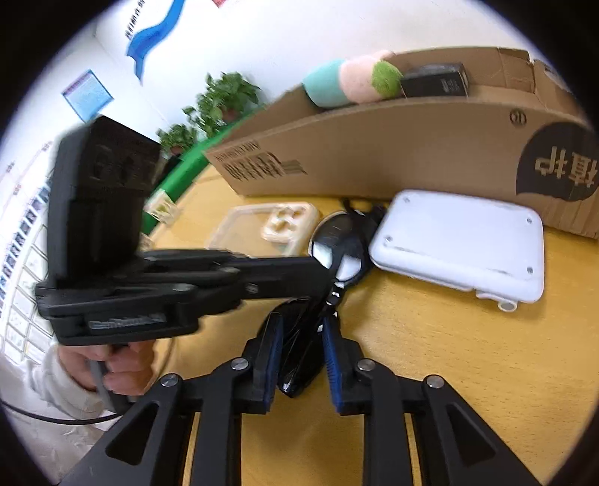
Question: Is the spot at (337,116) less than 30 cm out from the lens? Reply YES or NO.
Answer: YES

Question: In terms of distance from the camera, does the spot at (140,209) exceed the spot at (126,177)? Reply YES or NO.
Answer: YES

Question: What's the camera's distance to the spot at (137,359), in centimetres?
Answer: 10.9 cm

